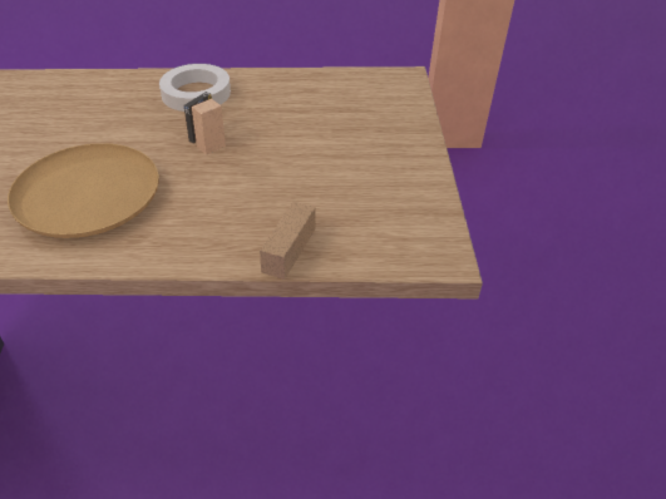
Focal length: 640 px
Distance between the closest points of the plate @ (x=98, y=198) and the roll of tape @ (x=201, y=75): 0.138 m
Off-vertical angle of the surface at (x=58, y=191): 90°
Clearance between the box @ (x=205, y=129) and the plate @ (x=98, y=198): 0.078 m
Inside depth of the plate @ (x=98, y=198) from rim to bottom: 0.015 m
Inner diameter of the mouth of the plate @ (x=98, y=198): 0.192 m
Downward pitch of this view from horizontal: 43°
